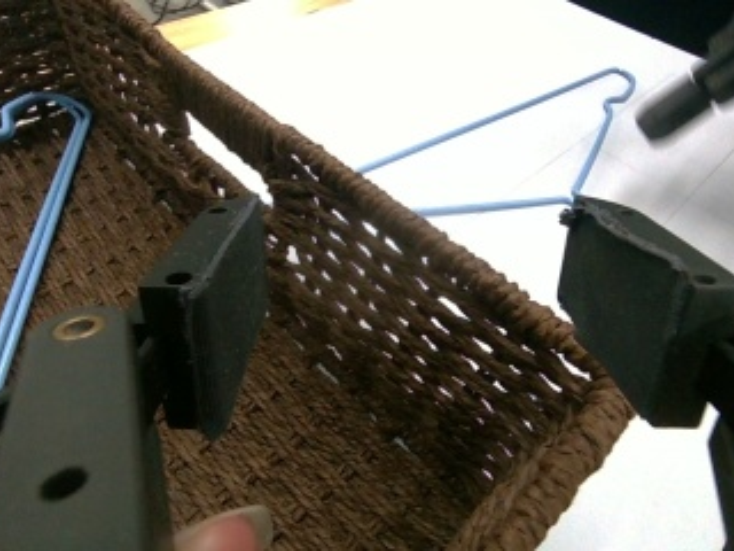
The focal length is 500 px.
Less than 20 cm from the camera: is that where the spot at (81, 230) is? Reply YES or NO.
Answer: NO
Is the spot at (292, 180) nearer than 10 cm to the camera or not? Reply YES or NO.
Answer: NO
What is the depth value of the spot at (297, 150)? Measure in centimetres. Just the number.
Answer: 18.6
